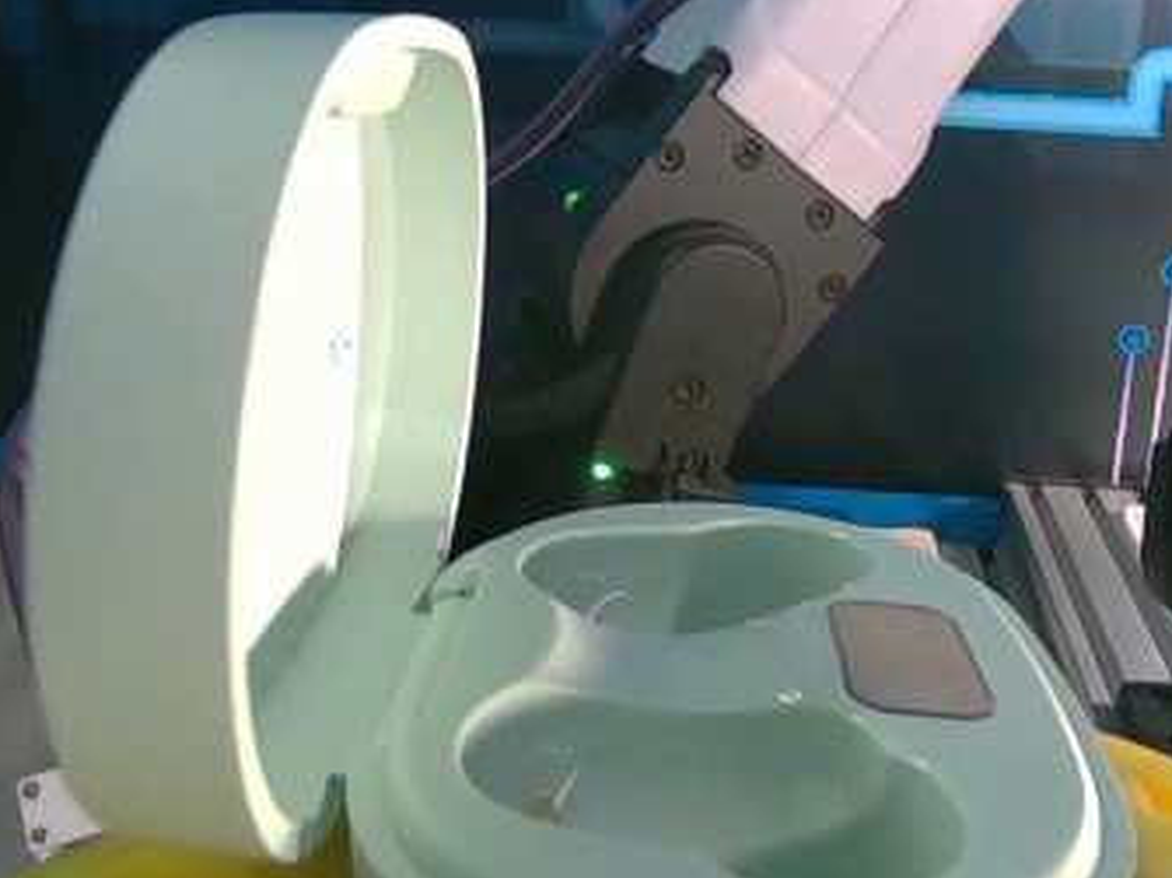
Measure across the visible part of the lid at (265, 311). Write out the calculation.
True size ≈ 3.8 cm
Opposite edges: (194, 845), (304, 20)
Apparent size = √((304 − 194)² + (845 − 20)²) = 832 px
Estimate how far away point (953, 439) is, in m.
0.752
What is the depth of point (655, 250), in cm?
28.1
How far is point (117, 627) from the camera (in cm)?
5.4
